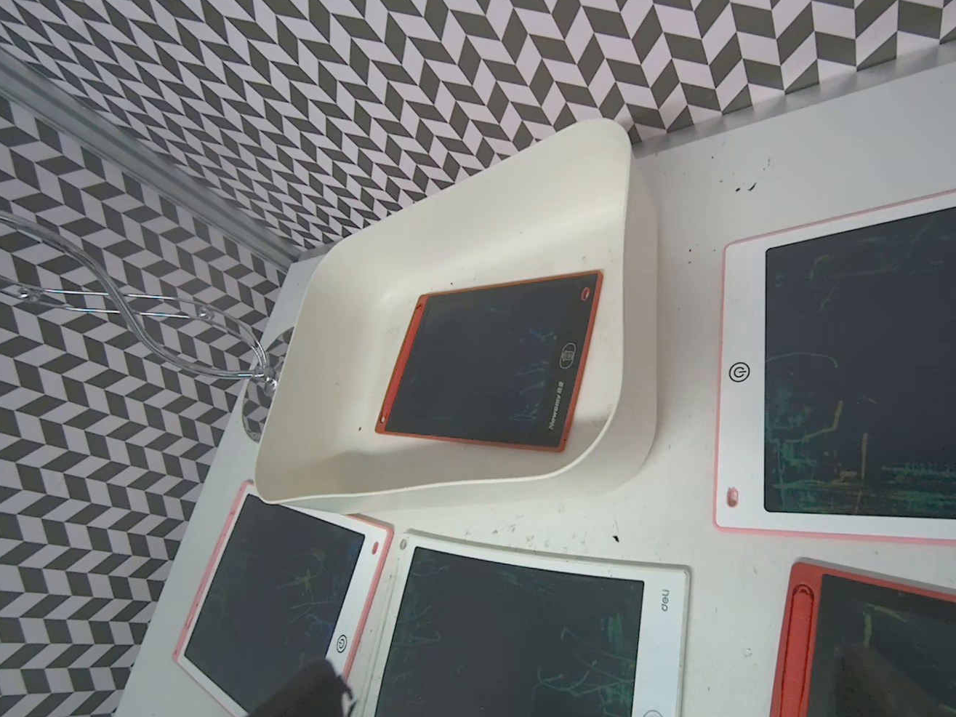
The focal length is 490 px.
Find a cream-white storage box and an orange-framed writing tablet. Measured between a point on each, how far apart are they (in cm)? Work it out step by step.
Cream-white storage box: pixel (485, 199), depth ≈ 43.2 cm
Orange-framed writing tablet: pixel (485, 361), depth ≈ 43.4 cm
Gap across the image ≈ 13.4 cm
Depth gap = 43.4 − 43.2 = 0.2 cm
Straight-line distance = √(gap across the image² + depth gap²) = √(13.4² + 0.2²) = 13.4 cm
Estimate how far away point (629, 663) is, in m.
0.29
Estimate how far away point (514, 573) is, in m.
0.35
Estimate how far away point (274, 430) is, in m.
0.46
